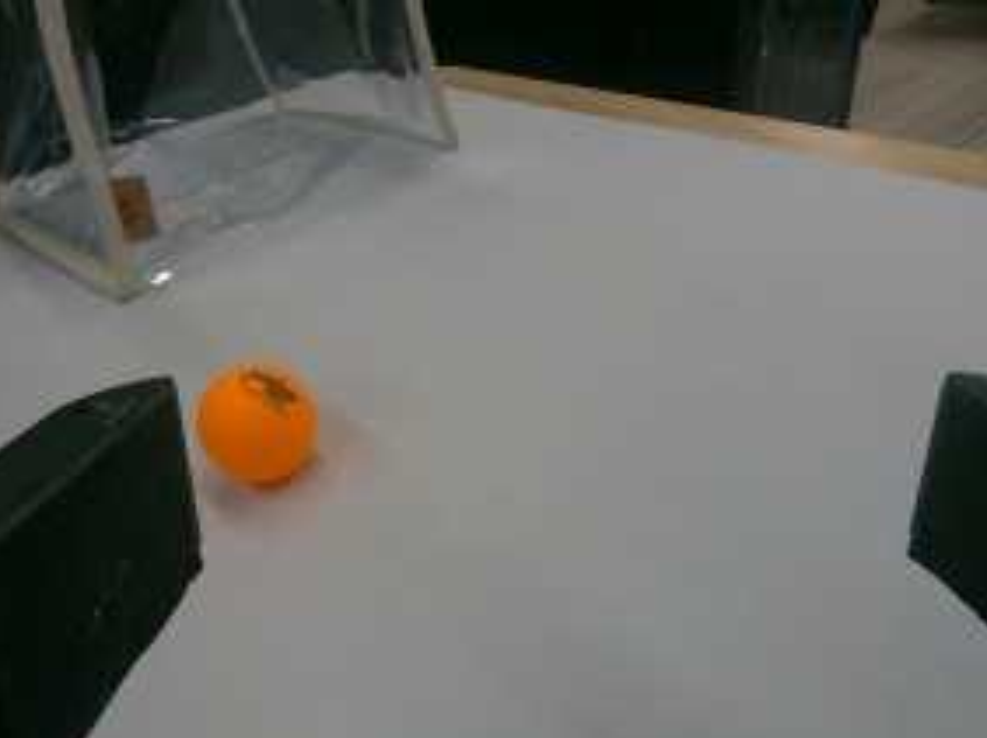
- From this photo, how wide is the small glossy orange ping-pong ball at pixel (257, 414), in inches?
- Roughly 1.5 inches.
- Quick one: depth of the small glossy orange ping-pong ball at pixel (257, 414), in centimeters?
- Around 24.5 centimeters.
